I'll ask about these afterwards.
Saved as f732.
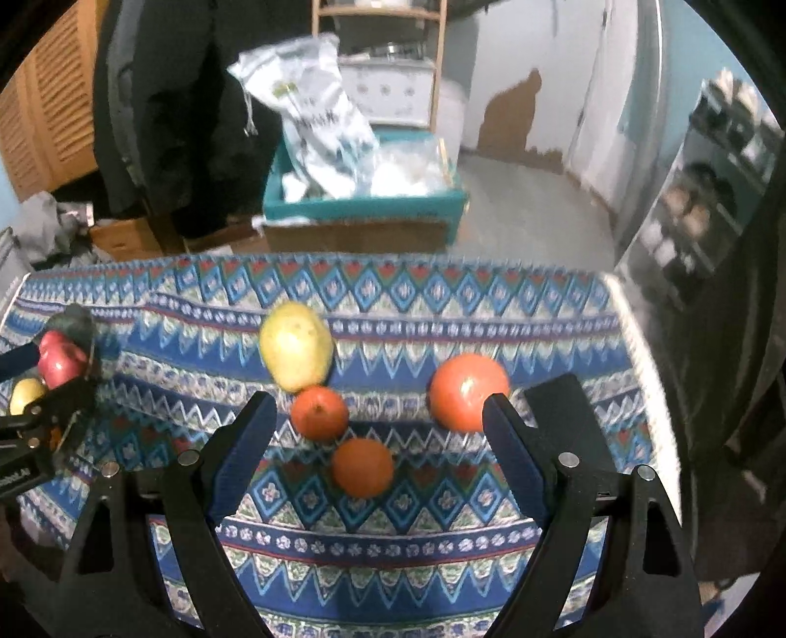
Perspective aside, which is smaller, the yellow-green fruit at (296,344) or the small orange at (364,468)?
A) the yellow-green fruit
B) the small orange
B
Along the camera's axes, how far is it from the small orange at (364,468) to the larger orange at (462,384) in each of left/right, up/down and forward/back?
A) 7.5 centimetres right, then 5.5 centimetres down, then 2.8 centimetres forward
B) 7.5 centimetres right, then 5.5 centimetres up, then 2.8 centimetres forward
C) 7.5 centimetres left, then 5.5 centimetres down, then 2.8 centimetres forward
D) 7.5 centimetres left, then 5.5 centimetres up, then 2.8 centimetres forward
B
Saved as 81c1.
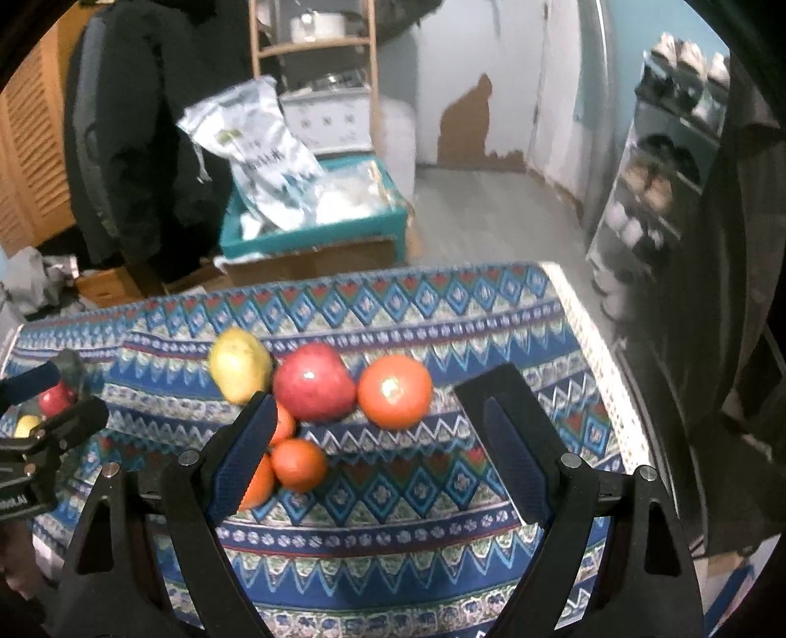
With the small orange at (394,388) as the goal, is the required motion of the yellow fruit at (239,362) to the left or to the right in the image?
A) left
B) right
B
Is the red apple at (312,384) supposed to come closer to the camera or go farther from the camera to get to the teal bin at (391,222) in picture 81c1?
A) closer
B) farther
B
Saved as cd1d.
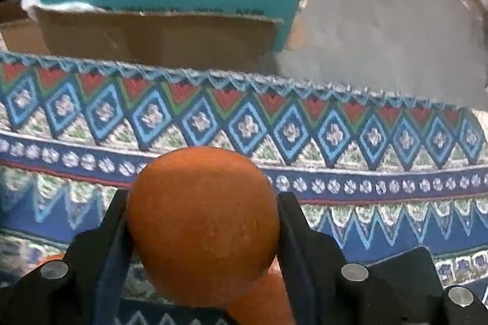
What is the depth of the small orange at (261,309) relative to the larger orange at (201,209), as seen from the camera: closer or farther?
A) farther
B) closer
A
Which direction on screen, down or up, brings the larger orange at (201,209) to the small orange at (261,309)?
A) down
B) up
A
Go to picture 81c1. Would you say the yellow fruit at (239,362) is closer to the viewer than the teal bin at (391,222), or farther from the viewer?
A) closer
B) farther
A
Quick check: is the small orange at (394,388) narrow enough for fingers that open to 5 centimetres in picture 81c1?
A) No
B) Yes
A
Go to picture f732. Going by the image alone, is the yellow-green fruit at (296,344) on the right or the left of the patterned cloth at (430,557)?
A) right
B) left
B
